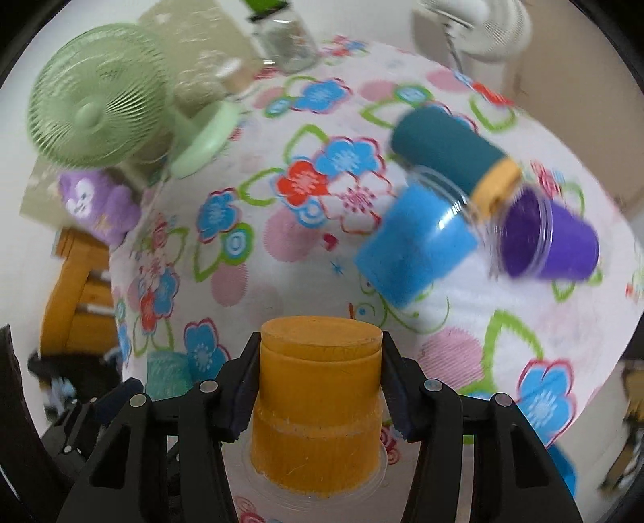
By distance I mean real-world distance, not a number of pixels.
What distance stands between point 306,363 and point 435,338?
133mm

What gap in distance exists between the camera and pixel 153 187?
1.315ft

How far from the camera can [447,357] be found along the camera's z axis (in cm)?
16.8

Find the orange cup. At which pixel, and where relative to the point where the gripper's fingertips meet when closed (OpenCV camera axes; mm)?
(317, 406), offset (-2, 13, -45)

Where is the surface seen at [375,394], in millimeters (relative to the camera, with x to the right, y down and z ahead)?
(24, 51, 96)

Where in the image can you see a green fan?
(96, 117)

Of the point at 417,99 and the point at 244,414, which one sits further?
the point at 417,99

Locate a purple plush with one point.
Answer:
(96, 205)

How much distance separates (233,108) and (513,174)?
0.423 meters

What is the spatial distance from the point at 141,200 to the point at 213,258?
0.317m

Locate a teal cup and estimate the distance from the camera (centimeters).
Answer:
[442,148], 15.4 centimeters

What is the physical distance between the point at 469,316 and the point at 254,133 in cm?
35.2

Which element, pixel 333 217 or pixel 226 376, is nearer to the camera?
pixel 226 376

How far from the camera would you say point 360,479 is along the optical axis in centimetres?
8.6

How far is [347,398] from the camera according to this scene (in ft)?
0.283

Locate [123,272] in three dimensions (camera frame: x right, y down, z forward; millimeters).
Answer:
(-388, -6, 378)

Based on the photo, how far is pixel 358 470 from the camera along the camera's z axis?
0.283 ft

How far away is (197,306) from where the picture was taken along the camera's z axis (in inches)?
10.77

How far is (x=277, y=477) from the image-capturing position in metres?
0.083

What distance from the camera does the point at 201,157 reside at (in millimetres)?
336

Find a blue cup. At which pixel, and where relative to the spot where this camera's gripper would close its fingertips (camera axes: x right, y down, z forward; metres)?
[414,250], offset (0.056, -0.052, 0.013)

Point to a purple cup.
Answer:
(564,245)
